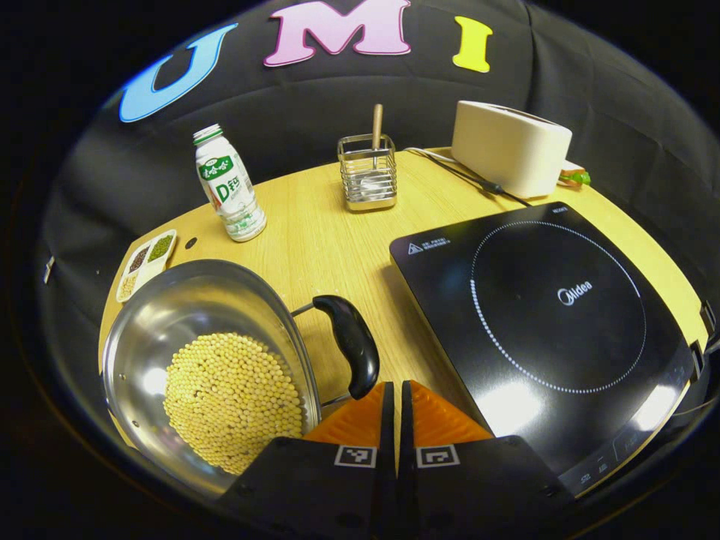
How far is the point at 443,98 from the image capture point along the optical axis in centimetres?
40.4

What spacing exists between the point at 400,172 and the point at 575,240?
1.066 ft

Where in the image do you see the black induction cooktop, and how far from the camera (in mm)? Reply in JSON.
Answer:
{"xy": [552, 322], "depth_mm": 129}

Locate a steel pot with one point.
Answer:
[139, 337]

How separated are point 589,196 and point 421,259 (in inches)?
18.84

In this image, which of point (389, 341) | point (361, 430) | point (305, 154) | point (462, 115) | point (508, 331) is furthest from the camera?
point (305, 154)

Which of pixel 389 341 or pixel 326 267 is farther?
pixel 326 267

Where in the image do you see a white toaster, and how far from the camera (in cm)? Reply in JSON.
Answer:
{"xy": [510, 147], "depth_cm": 25.5}

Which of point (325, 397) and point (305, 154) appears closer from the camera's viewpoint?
point (325, 397)

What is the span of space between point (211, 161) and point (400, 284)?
28.7 centimetres

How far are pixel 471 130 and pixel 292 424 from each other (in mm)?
515

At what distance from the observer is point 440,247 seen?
194mm

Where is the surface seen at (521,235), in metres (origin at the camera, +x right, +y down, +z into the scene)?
(0.154, -0.040, 0.191)

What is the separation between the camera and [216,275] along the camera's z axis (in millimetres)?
185

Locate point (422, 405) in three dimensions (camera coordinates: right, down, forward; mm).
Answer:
(28, 75, 96)

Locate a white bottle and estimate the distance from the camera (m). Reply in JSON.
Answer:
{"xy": [229, 184], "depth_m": 0.265}

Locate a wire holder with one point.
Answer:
(367, 172)

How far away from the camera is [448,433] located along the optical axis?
69 millimetres

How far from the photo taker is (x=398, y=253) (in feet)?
0.65

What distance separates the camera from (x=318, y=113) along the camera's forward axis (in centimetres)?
43.1

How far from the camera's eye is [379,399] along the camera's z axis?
105mm

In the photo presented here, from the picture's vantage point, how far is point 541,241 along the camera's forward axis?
7.14 inches
